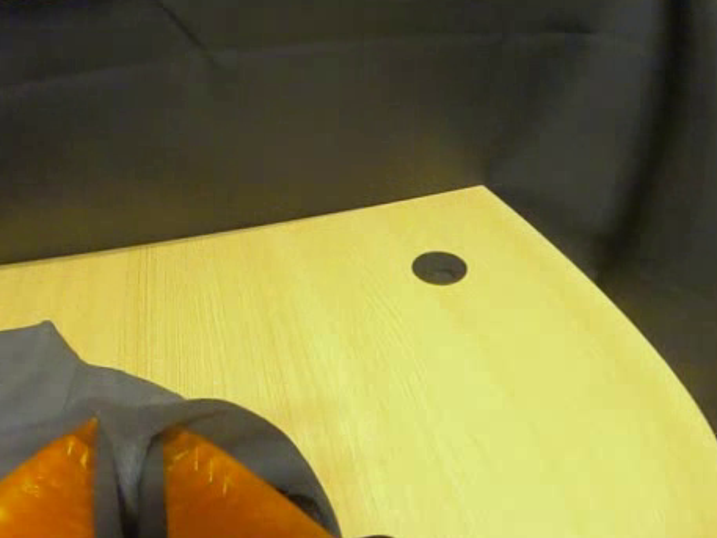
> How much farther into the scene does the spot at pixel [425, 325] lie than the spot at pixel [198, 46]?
About 6.2 cm.
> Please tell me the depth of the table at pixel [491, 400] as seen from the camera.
About 34.1 cm.
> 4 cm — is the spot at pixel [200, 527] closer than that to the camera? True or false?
False.
